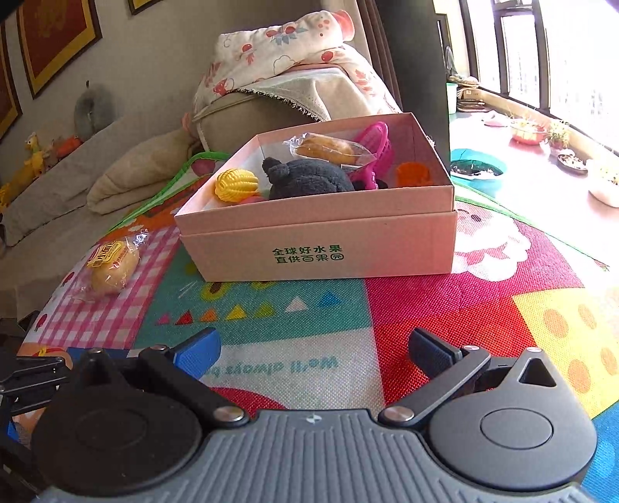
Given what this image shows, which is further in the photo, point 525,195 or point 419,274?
point 525,195

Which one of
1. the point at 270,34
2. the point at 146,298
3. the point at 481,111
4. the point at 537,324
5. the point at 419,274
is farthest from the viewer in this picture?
the point at 481,111

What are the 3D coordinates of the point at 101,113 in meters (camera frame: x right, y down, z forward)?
(-1.030, -0.717, 0.976)

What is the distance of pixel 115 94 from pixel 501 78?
3.248m

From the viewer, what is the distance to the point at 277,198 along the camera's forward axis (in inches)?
8.08

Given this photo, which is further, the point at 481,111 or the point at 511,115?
the point at 481,111

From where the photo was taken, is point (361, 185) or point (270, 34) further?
point (270, 34)

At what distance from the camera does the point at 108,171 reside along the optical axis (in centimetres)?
65.4

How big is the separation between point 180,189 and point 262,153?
17.6cm

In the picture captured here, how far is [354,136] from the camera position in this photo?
312 mm

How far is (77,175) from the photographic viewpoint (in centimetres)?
102.1

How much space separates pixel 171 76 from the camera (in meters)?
0.972

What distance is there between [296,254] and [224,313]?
7.0 centimetres

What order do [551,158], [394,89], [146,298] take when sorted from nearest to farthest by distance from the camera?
[146,298]
[394,89]
[551,158]

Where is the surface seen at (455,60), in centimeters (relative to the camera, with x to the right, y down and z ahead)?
(168.0, -238.3, 249.1)

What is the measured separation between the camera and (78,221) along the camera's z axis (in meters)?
0.787

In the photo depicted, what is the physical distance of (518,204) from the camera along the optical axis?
1090 millimetres

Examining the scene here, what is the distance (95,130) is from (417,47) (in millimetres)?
1450

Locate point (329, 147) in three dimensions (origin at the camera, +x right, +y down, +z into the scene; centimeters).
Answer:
(1.4, -9.9, 23.9)

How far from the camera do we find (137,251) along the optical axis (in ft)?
0.935

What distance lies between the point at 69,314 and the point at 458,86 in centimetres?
343.4

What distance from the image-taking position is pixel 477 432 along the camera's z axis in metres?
0.046

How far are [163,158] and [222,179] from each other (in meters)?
0.494
